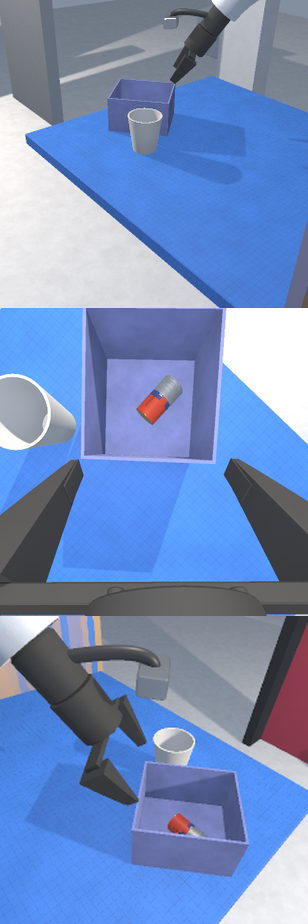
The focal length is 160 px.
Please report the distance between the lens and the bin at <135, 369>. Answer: approx. 23.8 centimetres
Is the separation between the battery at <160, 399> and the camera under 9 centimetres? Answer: no
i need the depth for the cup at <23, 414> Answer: approx. 19.9 centimetres
